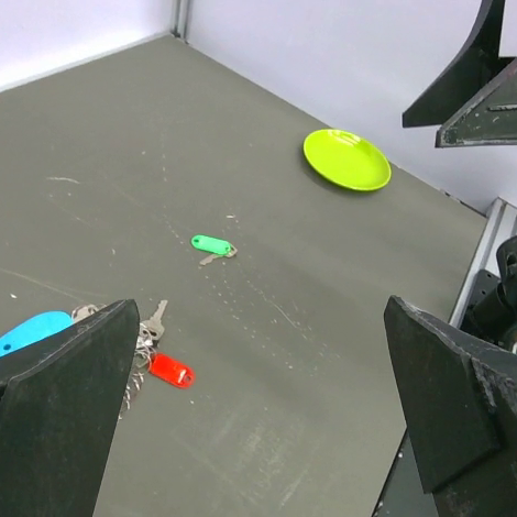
**Question:** left or right for the keys at (154, 319)
**Answer:** Left.

**Question:** distance from camera to the keys at (154, 319)? In millimetres, please.
**Answer:** ~455 millimetres.

